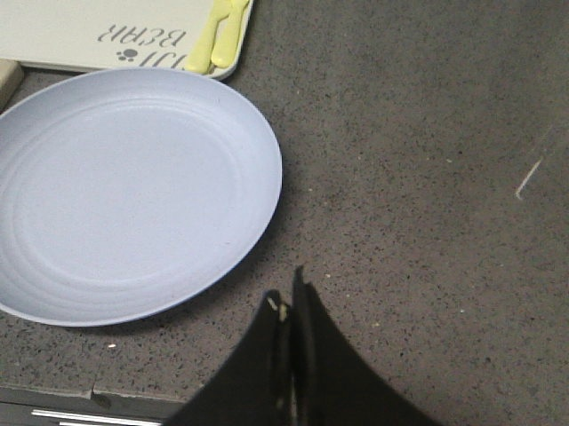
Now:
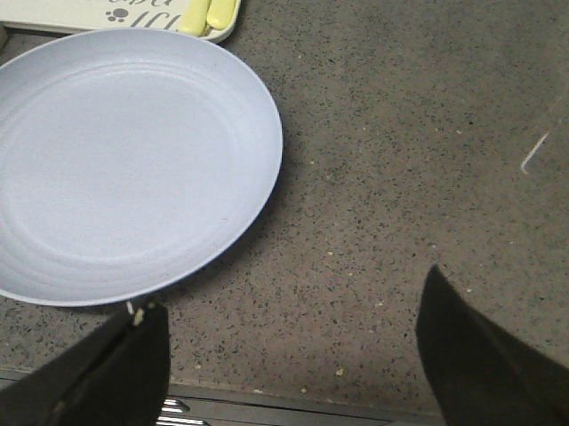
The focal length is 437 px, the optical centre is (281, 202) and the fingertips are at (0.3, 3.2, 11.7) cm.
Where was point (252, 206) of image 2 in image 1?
[253, 231]
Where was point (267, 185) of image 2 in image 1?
[267, 212]
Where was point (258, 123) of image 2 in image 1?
[259, 154]
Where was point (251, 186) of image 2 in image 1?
[253, 213]
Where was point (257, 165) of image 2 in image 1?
[258, 193]
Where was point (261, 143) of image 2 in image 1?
[262, 172]
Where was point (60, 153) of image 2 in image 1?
[73, 183]
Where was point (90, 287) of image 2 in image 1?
[97, 308]
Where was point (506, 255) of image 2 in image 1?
[497, 277]
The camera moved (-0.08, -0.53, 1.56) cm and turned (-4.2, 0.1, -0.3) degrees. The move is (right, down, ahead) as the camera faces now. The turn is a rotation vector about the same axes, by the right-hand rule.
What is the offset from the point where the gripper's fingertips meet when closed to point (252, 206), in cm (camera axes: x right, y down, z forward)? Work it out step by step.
In image 1: (253, 231)
Lens distortion: small
With the camera's turn undone = (253, 231) rotated by (4.2, -0.1, 0.3) degrees = (252, 199)
Parallax in y = 199 - 206 = -7 px, too small to triangulate
Depth ≈ 27.7 cm
Right of the camera = (x - centre x) * depth / focal length = (252 - 281) * 27.7 / 437 = -1.8 cm
Down from the camera = (y - centre y) * depth / focal length = (206 - 202) * 27.7 / 437 = 0.3 cm
Offset = (right, down, depth) - fingertips = (-1.8, 0.3, 27.7) - (0.3, 3.2, 11.7) = (-2.1, -2.9, 16.0) cm
Between the fingers? no
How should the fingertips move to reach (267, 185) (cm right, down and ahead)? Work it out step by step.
In image 1: (267, 212)
Lens distortion: small
With the camera's turn undone = (267, 212) rotated by (4.2, -0.1, 0.3) degrees = (266, 180)
Parallax in y = 180 - 185 = -5 px, too small to triangulate
Depth ≈ 27.8 cm
Right of the camera = (x - centre x) * depth / focal length = (267 - 281) * 27.8 / 437 = -0.9 cm
Down from the camera = (y - centre y) * depth / focal length = (185 - 202) * 27.8 / 437 = -1.1 cm
Offset = (right, down, depth) - fingertips = (-0.9, -1.1, 27.8) - (0.3, 3.2, 11.7) = (-1.2, -4.3, 16.1) cm
Between the fingers? no
